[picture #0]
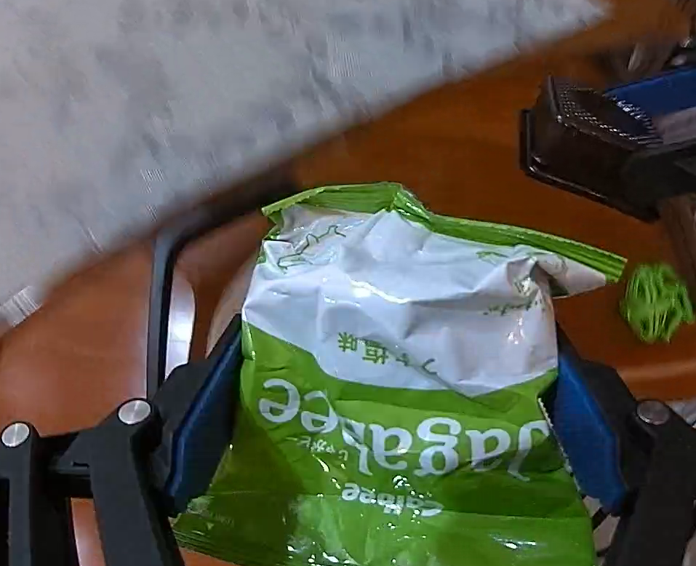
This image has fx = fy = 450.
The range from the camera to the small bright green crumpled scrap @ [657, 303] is 827 mm.
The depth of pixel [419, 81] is 173 mm.
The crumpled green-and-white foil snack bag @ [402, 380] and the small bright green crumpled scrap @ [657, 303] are 996 mm apart.
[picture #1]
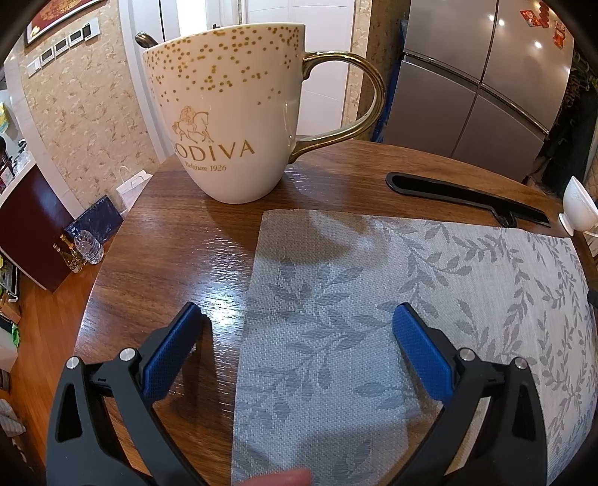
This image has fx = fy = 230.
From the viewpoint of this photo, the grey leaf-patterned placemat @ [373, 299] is 113 mm away.
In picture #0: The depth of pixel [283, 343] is 96 mm.
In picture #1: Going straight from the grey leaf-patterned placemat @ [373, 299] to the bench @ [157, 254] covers 132 mm.
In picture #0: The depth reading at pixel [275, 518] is 88 mm.
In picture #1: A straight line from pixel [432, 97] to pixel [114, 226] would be 1896 mm long.
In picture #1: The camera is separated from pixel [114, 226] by 1195 mm.
